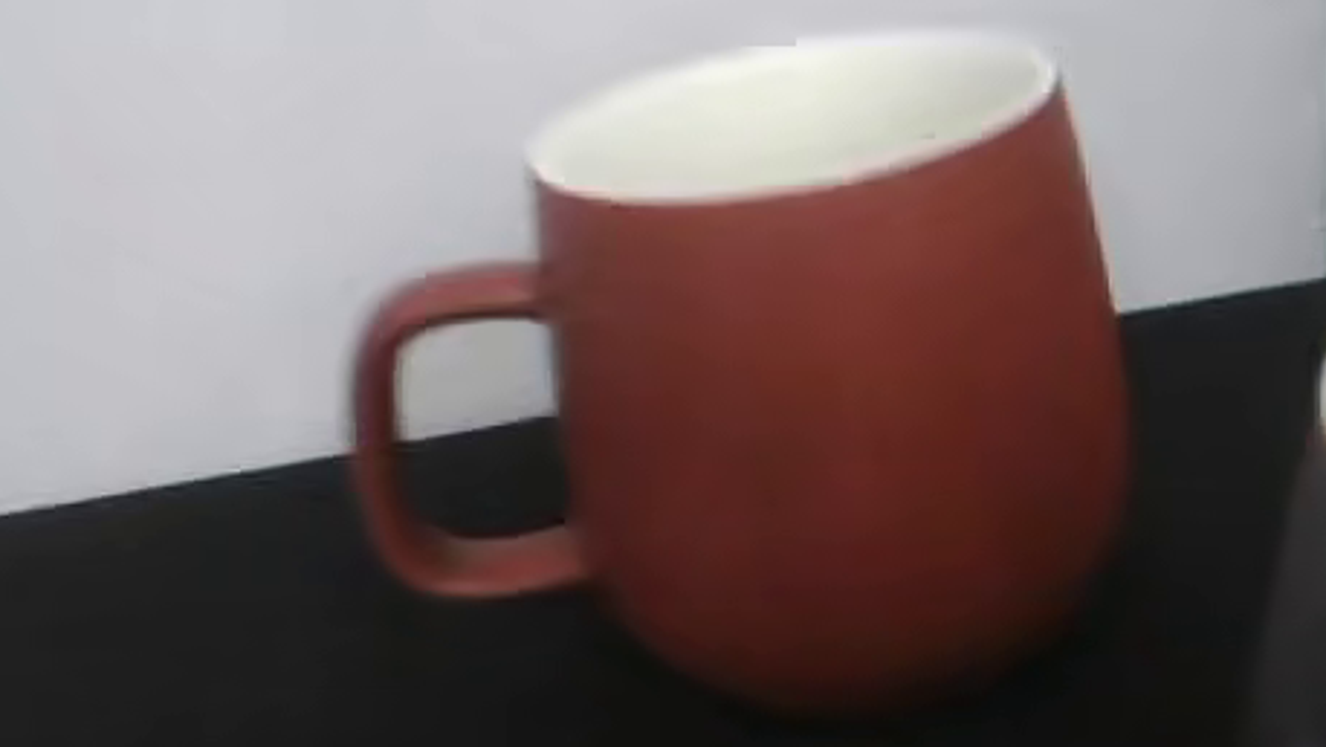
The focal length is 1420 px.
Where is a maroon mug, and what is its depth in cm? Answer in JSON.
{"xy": [838, 383], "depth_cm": 17.8}
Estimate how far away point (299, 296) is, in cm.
30.0
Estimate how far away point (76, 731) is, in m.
0.233
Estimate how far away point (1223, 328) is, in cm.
29.8
